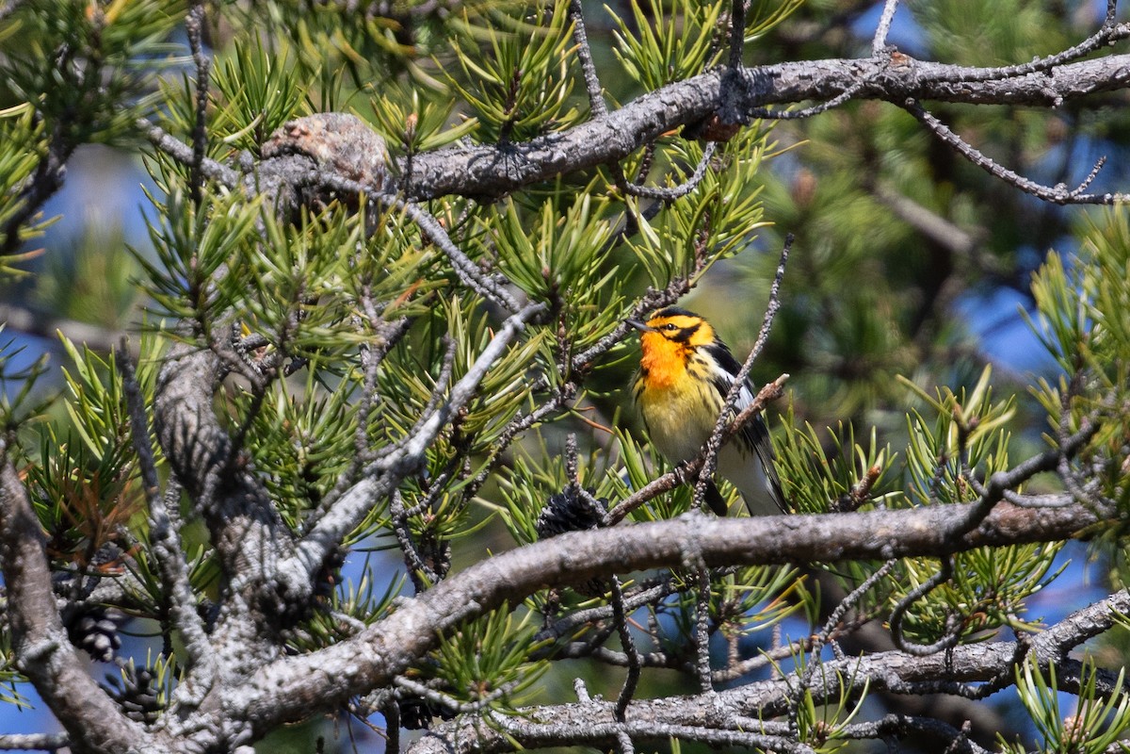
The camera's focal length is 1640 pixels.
Q1. From where this photo was taken, how far away is the small pine cone near [572, 520] (meters)?
A1. around 0.789 meters

Q2. How far is the thick tree branch near [611, 557] from me, looking through this camera (meters)?
A2. around 0.677 meters

Q3. Need depth of the spot at pixel [553, 108] from the camera. In meters, please.
A3. around 0.809 meters

Q4. Depth to the bare twig near [165, 534], please. In meters, please.
A4. around 0.656 meters

Q5. checking depth order, the spot at pixel [1037, 88] or the spot at pixel [241, 266] nearer the camera?
A5. the spot at pixel [241, 266]

Q6. Depth reading at the spot at pixel [534, 565] (meters)?
A6. around 0.679 meters

